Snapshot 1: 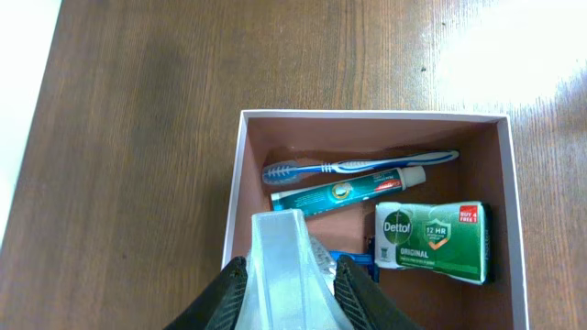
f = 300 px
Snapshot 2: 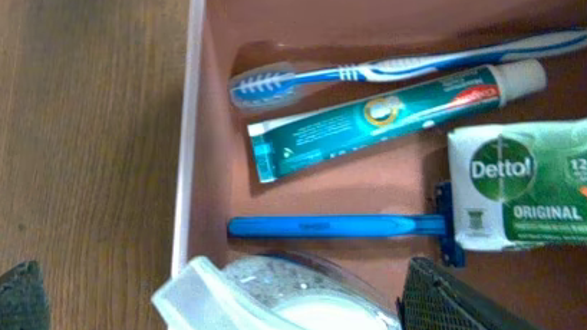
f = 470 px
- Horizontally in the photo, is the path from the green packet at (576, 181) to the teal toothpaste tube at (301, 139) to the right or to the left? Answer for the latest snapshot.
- left
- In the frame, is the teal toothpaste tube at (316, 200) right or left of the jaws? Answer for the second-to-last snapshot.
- right
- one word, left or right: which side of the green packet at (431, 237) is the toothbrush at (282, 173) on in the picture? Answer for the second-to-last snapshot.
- left
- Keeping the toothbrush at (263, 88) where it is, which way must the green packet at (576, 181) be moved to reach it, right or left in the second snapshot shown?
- left
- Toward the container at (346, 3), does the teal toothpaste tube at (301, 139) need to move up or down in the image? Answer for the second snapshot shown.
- up
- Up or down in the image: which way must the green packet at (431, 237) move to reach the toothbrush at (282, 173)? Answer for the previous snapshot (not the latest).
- up
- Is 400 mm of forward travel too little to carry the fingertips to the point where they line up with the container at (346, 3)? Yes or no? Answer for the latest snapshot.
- no
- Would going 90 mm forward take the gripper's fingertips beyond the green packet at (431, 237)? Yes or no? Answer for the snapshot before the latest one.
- no
